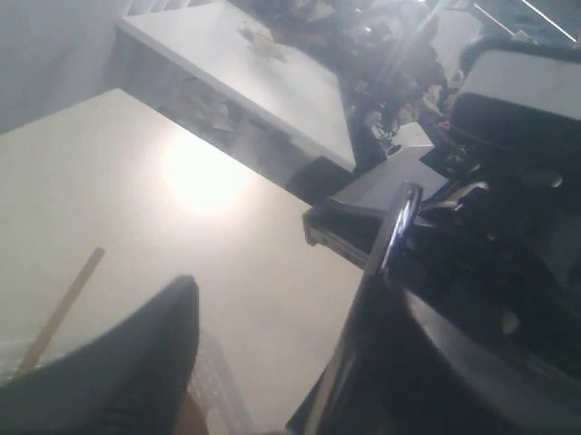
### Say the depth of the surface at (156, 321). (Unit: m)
Roughly 0.089 metres.

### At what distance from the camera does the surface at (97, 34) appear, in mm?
Roughly 986 millimetres.

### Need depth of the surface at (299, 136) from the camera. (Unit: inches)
Roughly 44.6 inches.

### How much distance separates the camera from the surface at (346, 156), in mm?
Roughly 1147 millimetres.

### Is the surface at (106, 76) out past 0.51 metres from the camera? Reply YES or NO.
YES.

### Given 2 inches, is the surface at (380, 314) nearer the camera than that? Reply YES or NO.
NO.

